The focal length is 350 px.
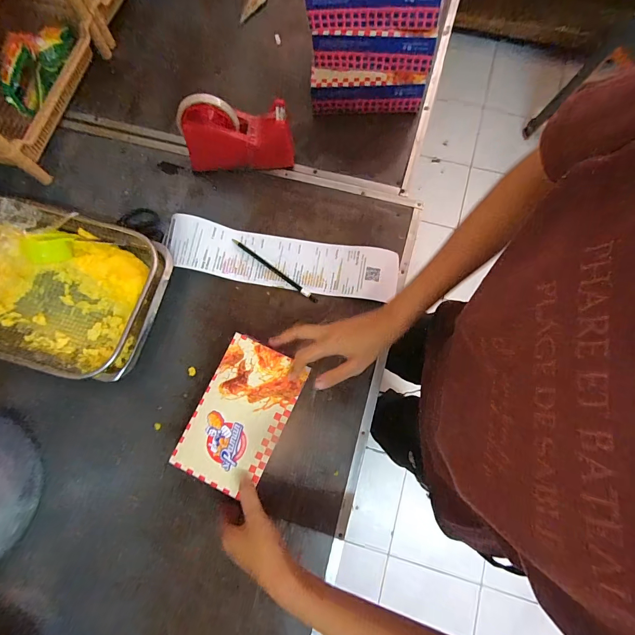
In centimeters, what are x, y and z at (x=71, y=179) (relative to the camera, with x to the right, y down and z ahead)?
(-41.1, -23.0, 59.2)

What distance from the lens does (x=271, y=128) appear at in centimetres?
50.9

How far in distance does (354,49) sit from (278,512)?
65.1cm

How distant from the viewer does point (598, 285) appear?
0.654 feet

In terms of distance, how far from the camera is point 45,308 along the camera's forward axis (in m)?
0.530

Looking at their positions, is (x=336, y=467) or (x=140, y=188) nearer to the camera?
(x=336, y=467)

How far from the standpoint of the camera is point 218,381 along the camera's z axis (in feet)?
1.447

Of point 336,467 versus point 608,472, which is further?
point 336,467

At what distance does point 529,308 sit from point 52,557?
639mm

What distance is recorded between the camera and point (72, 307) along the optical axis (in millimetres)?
531

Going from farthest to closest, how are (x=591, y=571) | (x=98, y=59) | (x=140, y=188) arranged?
(x=98, y=59), (x=140, y=188), (x=591, y=571)

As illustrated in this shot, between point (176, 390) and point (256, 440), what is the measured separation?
0.525ft

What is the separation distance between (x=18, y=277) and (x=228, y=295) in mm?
306

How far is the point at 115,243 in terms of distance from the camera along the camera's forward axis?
51.9 centimetres

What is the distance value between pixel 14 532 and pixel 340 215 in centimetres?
61.6

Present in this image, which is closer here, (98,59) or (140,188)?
(140,188)

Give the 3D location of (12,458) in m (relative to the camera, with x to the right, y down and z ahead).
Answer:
(-0.390, 0.180, 0.452)

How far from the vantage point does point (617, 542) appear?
0.163 meters

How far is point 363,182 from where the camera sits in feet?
1.812

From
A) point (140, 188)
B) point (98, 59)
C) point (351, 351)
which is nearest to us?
point (351, 351)

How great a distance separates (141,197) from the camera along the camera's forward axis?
577mm

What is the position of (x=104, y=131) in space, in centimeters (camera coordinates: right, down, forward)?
(-36.0, -31.4, 59.9)

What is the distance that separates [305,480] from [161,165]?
1.753ft
